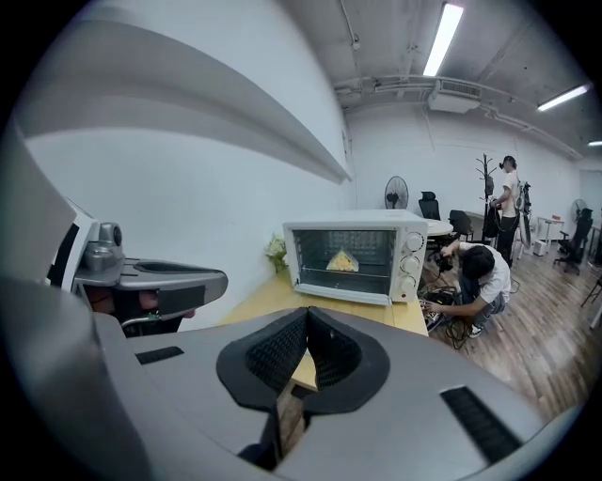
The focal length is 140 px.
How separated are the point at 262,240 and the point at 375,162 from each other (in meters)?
2.917

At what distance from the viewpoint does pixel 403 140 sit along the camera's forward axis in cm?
213.9

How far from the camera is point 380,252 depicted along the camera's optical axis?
58.6cm

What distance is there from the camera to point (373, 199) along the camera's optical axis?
8.784ft

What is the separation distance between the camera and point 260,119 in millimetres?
507

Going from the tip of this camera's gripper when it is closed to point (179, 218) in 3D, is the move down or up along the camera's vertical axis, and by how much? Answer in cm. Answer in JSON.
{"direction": "up", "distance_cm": 10.8}

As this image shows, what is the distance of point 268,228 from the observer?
0.658 m

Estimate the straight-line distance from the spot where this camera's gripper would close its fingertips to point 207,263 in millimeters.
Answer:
406

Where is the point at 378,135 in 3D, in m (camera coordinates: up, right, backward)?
(2.102, 1.478, -2.333)

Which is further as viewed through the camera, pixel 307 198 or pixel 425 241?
pixel 307 198

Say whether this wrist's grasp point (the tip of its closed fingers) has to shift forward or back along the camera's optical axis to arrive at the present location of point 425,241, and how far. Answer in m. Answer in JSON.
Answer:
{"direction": "forward", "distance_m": 0.189}

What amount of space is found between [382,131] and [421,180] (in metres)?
1.274

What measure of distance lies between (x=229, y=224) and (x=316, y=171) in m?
1.029

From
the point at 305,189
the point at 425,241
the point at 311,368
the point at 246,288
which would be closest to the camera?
the point at 311,368

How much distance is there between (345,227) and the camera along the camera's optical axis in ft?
1.246

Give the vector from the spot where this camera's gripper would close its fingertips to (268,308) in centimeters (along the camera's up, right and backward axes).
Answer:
(-19.0, -12.3, -35.1)

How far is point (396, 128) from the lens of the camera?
83.78 inches

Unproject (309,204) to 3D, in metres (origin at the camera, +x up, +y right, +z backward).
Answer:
(0.272, 0.032, -1.099)

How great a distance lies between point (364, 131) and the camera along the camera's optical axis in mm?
2422

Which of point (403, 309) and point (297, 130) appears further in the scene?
point (297, 130)

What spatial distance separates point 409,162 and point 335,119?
5.920ft

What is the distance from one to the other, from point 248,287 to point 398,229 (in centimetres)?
56.0

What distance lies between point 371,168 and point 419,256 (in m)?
2.890

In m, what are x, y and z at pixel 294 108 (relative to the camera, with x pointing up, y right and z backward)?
(0.616, -0.052, -0.530)

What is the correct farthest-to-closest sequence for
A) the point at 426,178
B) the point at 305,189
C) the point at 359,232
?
the point at 426,178, the point at 305,189, the point at 359,232

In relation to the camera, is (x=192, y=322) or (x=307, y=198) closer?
(x=192, y=322)

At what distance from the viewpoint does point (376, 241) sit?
0.582 metres
